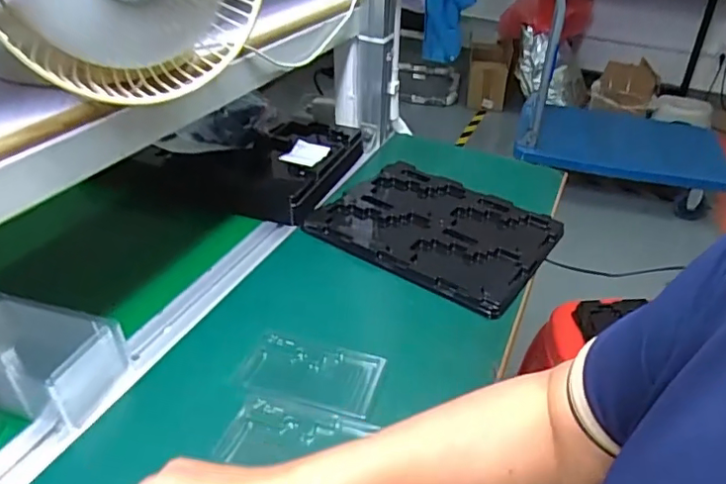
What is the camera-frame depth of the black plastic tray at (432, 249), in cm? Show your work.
Edge pixels: (347, 191), (533, 277)
Actual size across the line of sight ≈ 26.8 cm
Apparent size = √((533 - 347)² + (277 - 191)²) = 205 px
Focal length ≈ 570 px
Depth = focal length · actual size / apparent size = 570 · 26.8 / 205 = 74.5 cm
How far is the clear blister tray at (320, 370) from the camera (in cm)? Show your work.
Edge pixels: (245, 361), (375, 393)
Actual size across the line of sight ≈ 12.4 cm
Apparent size = √((375 - 245)² + (393 - 361)²) = 134 px
Depth = focal length · actual size / apparent size = 570 · 12.4 / 134 = 52.7 cm
